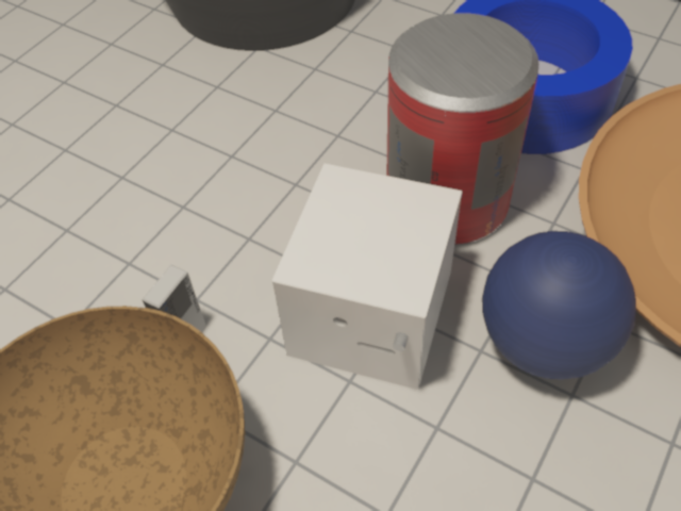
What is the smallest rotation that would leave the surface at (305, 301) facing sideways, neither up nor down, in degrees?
0°
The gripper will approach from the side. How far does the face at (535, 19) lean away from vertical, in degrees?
0°
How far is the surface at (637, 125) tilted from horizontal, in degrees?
32°
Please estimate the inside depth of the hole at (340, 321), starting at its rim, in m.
0.003 m
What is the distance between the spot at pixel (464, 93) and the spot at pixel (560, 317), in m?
0.112 m
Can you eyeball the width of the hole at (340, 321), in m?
0.007 m
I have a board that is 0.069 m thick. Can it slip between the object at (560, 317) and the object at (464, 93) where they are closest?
No
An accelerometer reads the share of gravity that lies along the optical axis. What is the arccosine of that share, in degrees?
37°
